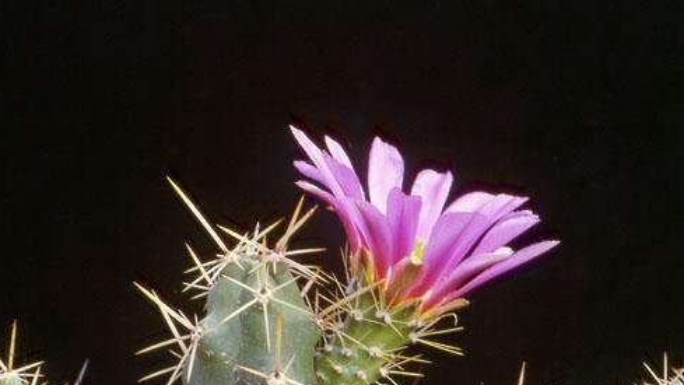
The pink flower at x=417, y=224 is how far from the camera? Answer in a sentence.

In camera coordinates, the pink flower at x=417, y=224 has a depth of 393mm.

